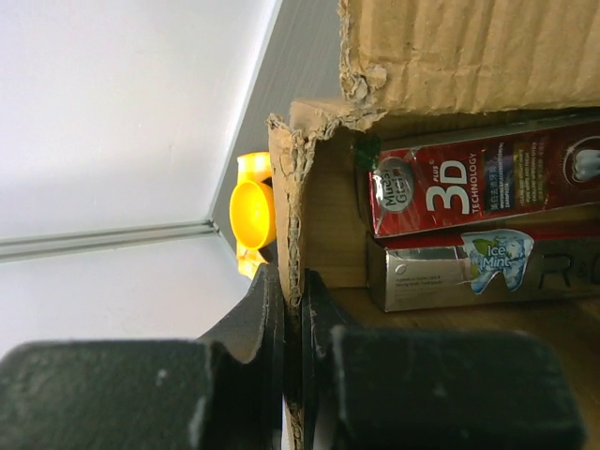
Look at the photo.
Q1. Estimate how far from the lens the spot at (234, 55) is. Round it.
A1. 63 cm.

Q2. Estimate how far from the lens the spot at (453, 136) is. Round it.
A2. 23 cm.

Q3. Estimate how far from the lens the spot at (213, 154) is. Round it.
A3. 75 cm.

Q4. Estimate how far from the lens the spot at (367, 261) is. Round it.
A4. 25 cm.

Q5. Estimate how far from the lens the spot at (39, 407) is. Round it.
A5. 3 cm.

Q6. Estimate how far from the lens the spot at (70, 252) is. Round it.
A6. 68 cm.

